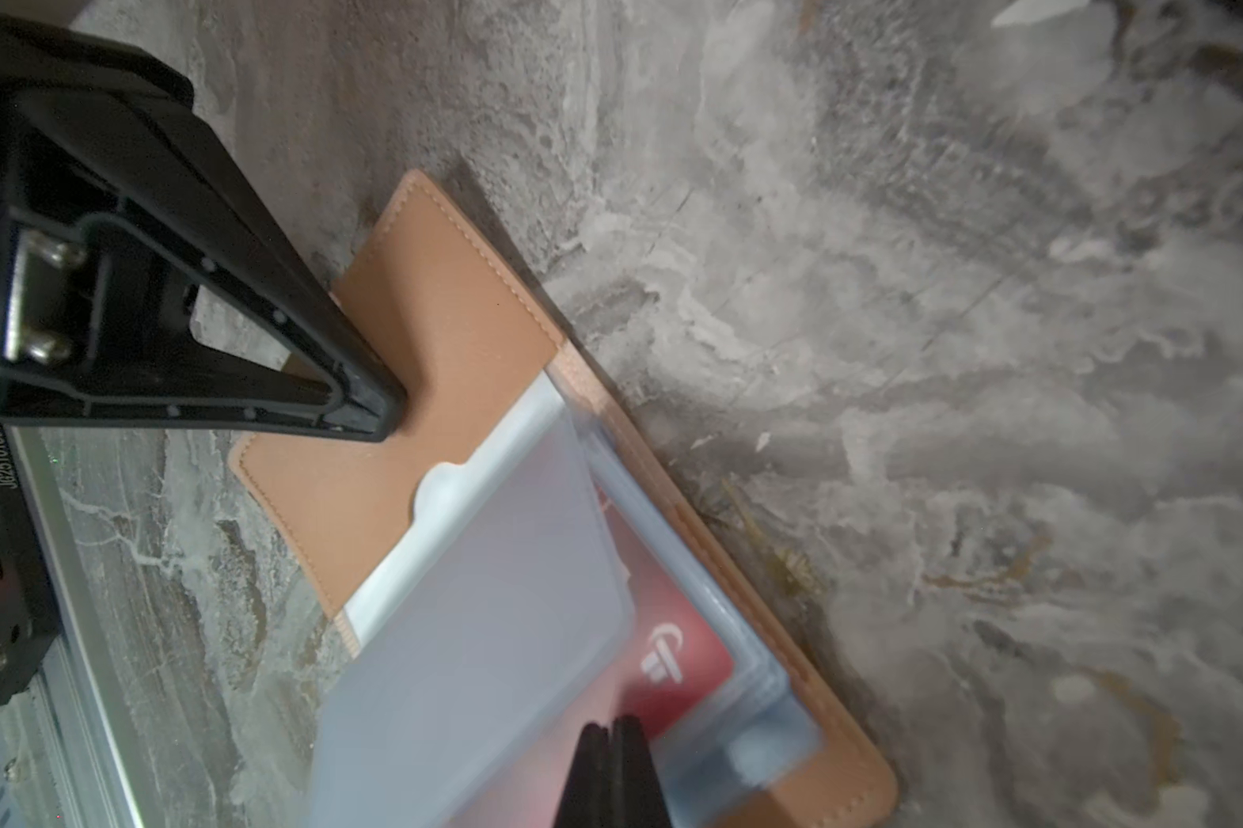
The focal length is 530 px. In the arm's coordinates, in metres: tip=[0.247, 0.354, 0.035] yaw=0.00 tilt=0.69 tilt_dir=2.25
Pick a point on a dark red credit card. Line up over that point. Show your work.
Dark red credit card: pixel (682, 638)
Where the gripper would land: (644, 704)
Error right in the image ≈ 0.014 m
Error up in the image ≈ 0.019 m
Image right, in the arm's axes = (cos(yaw), sin(yaw)) = (cos(0.00), sin(0.00)) = (1.000, 0.000)
Image up, in the arm's axes = (-sin(yaw), cos(yaw)) = (0.000, 1.000)
Move = error right × image right + error up × image up = 0.014 × (1.000, 0.000) + 0.019 × (0.000, 1.000) = (0.014, 0.019) m
Goal = tip + move = (0.247, 0.354) + (0.014, 0.019) = (0.261, 0.373) m
Distance to move = √(0.014² + 0.019²) = 0.024 m
Lined up before the move (within 0.02 m)? 0.024 ≥ 0.02, so no
